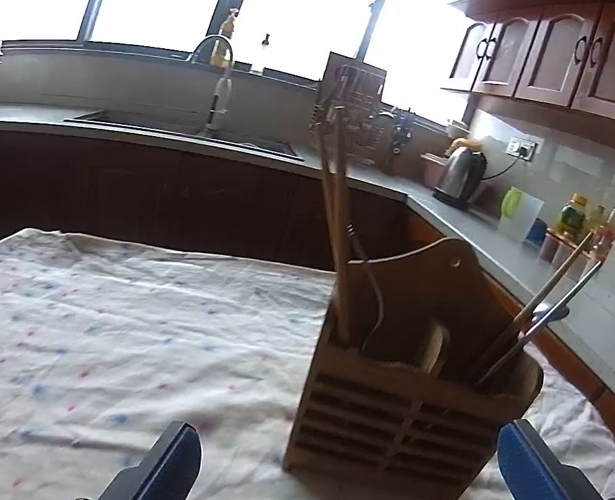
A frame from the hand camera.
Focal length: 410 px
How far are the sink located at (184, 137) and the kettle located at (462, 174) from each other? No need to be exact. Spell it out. ninety-nine centimetres
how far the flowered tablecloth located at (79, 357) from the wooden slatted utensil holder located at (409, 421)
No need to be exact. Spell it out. twenty-seven centimetres
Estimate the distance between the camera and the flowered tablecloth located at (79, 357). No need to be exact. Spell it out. thirty-one centimetres
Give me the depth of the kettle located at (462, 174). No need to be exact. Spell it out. one hundred forty-seven centimetres
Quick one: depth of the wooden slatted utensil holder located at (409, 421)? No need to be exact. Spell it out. twenty-three centimetres
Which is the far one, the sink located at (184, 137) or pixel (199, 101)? pixel (199, 101)
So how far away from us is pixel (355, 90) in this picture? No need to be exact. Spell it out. one hundred sixty-one centimetres
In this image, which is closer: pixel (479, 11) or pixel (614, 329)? pixel (614, 329)
